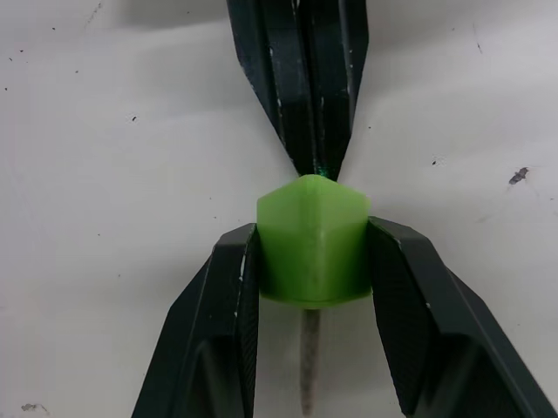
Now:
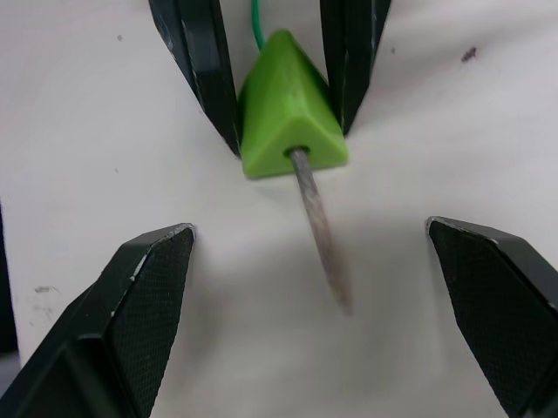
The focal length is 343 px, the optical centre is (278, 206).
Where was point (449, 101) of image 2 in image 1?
[490, 228]
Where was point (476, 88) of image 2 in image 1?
[522, 215]
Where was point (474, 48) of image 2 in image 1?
[524, 165]
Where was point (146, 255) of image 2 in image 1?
on the gripper
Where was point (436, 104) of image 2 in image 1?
[475, 232]
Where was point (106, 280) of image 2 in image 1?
on the gripper
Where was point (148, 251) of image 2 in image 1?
on the gripper
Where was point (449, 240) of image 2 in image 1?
on the gripper
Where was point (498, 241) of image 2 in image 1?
on the gripper
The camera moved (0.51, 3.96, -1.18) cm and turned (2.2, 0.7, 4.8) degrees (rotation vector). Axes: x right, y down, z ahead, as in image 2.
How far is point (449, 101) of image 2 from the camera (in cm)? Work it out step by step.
Match in image 1: (490, 228)
Lens distortion: small
With the camera's turn undone = (490, 228) rotated by (-2.2, -0.7, -4.8) degrees = (486, 223)
Disparity in y = 223 - 101 = 122 px
Pixels from centre = 223 - 206 = 17 px
Depth = (focal length * move down - pixels from centre * move ahead) / disparity = (343 * 3.96 - 17 * (-1.18)) / 122 = (1358.28 - (-20.06)) / 122 = 1378.34 / 122 = 11.3 cm
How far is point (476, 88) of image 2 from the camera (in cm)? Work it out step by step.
Match in image 1: (522, 215)
Lens distortion: small
With the camera's turn undone = (522, 215) rotated by (-2.2, -0.7, -4.8) degrees = (516, 208)
Disparity in y = 208 - 88 = 120 px
Pixels from centre = 208 - 206 = 2 px
Depth = (focal length * move down - pixels from centre * move ahead) / disparity = (343 * 3.96 - 2 * (-1.18)) / 120 = (1358.28 - (-2.36)) / 120 = 1360.64 / 120 = 11.3 cm
